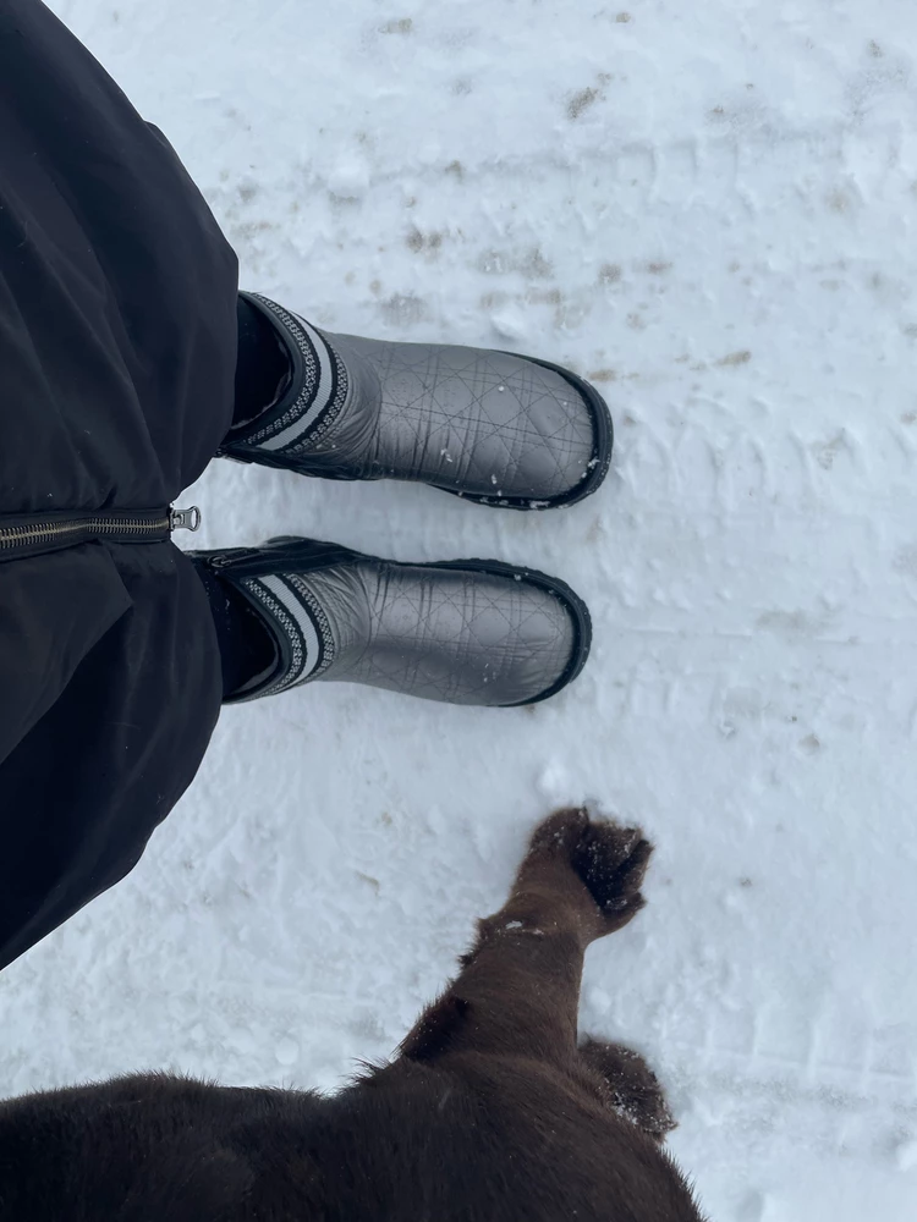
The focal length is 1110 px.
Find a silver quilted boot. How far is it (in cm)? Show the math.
Location: (429, 418)
Opposite edges: (235, 429), (609, 447)
Span in pixels = sqrt((609 - 235)^2 + (447 - 429)^2) = 374 px
Real span: about 25.0 cm
Distance = focal length * real span / span in pixels = 1110 * 25.0 / 374 = 74.2 cm
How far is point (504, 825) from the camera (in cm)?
79.0
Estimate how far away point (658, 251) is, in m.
0.769
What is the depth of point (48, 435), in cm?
43.0
